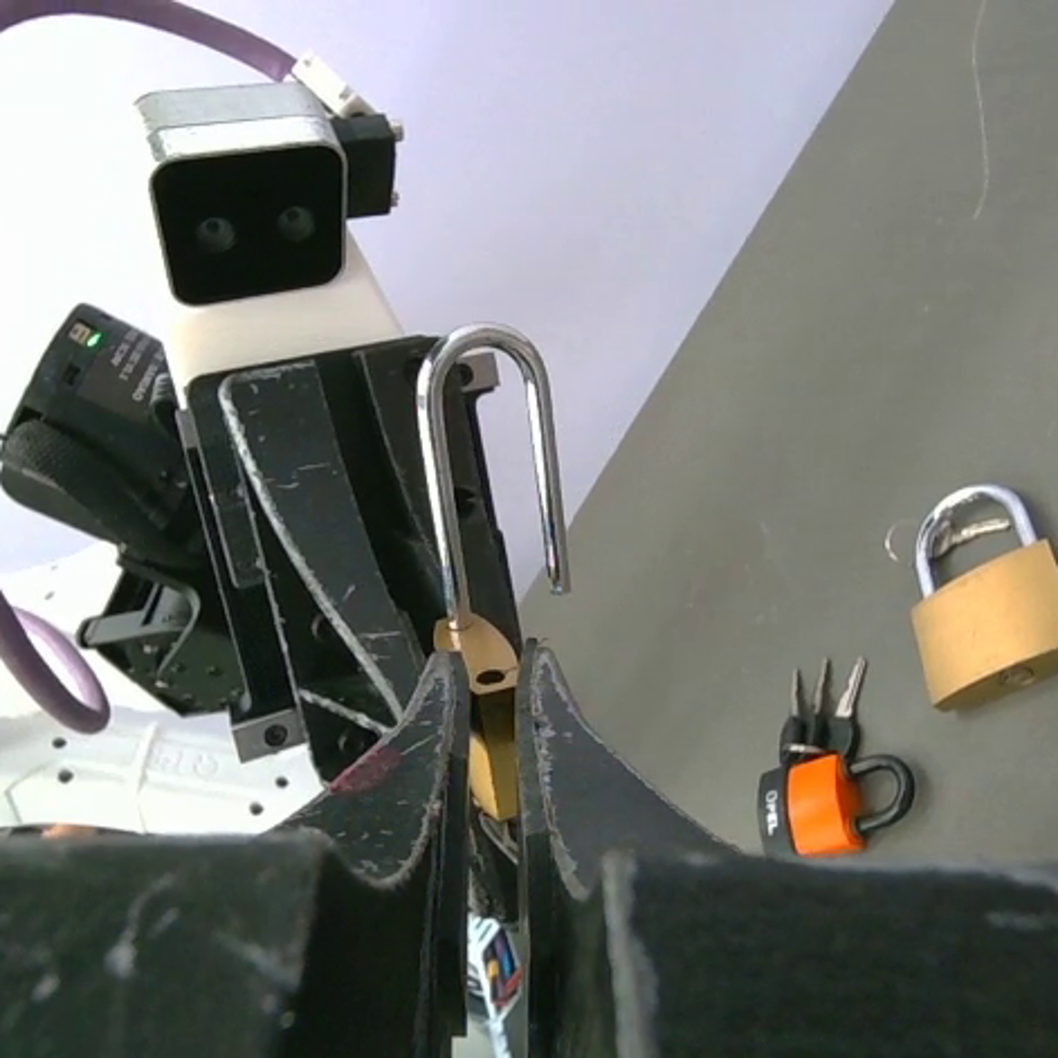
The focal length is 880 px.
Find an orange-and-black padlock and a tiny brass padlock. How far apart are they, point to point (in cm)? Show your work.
Orange-and-black padlock: pixel (812, 807), depth ≈ 38.9 cm
Tiny brass padlock: pixel (1002, 627), depth ≈ 35.0 cm
Gap across the image ≈ 10.5 cm
Depth gap = 38.9 - 35.0 = 3.9 cm
Straight-line distance = √(gap across the image² + depth gap²) = √(10.5² + 3.9²) = 11.2 cm
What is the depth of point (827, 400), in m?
0.532
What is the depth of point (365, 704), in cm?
19.9
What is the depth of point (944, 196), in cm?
51.7
